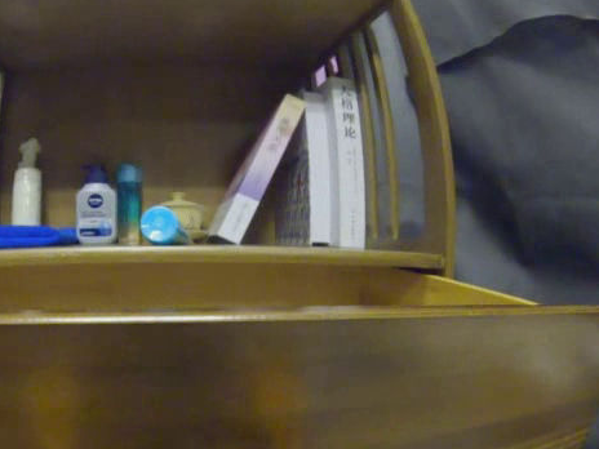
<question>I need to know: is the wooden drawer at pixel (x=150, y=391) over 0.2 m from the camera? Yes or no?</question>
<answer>No.</answer>
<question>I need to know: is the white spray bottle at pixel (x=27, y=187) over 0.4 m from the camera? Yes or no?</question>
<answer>Yes.</answer>
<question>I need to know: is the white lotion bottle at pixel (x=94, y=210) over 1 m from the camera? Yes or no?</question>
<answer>No.</answer>
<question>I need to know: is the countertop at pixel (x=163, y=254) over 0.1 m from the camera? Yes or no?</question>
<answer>Yes.</answer>
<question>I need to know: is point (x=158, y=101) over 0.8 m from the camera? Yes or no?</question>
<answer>No.</answer>
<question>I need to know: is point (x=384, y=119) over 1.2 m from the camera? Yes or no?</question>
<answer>No.</answer>
